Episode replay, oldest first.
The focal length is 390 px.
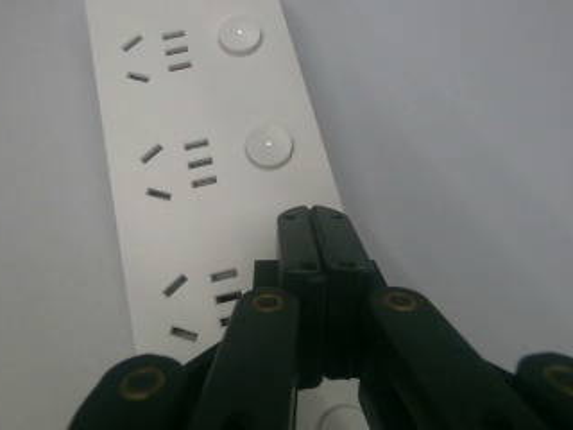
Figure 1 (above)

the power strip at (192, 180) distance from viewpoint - 0.116m
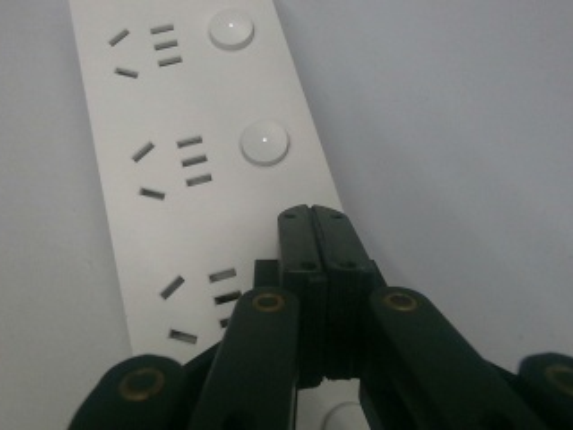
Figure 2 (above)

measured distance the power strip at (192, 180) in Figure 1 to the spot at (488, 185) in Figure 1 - 0.111m
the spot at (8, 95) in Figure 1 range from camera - 0.155m
